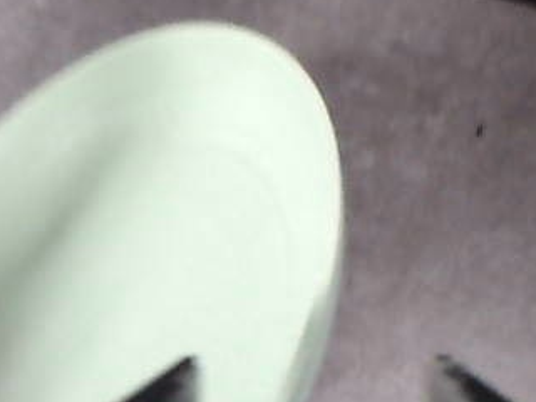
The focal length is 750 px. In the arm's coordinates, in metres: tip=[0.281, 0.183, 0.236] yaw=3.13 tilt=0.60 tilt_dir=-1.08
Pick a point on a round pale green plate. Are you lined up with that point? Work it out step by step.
Round pale green plate: at (143, 218)
Going straight down, the gripper lands at: (474, 356)
Error right in the picture ≈ -0.107 m
Error up in the picture ≈ 0.050 m
Picture right, in the arm's axes = (cos(yaw), sin(yaw)) = (cos(3.13), sin(3.13)) = (-1.000, 0.012)
Picture up, in the arm's axes = (-sin(yaw), cos(yaw)) = (-0.012, -1.000)
Move = error right × picture right + error up × picture up = -0.107 × (-1.000, 0.012) + 0.050 × (-0.012, -1.000) = (0.106, -0.051) m
New position = tip + move = (0.281, 0.183) + (0.106, -0.051) = (0.387, 0.132) m
Length of the move = √(0.106² + (-0.051)²) = 0.118 m
Lined up (within 0.02 m)? 0.118 ≥ 0.02, so no
